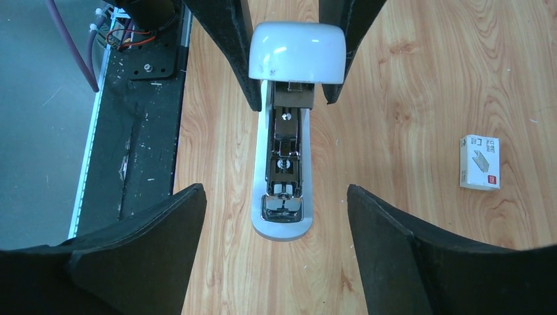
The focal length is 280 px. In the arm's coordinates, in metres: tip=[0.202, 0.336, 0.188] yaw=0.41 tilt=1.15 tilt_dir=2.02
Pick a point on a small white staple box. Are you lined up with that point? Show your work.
Small white staple box: pixel (480, 178)
Where the gripper would land if it went straight down: (264, 190)
Error right in the image ≈ 0.195 m
Error up in the image ≈ 0.029 m
Image right, in the arm's axes = (cos(yaw), sin(yaw)) = (cos(0.41), sin(0.41)) = (0.917, 0.399)
Image up, in the arm's axes = (-sin(yaw), cos(yaw)) = (-0.399, 0.917)
Move = error right · image right + error up · image up = 0.195 · (0.917, 0.399) + 0.029 · (-0.399, 0.917) = (0.167, 0.104) m
Target = tip + move = (0.202, 0.336) + (0.167, 0.104) = (0.369, 0.440) m
Distance to move = √(0.167² + 0.104²) = 0.197 m
Lined up (within 0.02 m)? 0.197 ≥ 0.02, so no
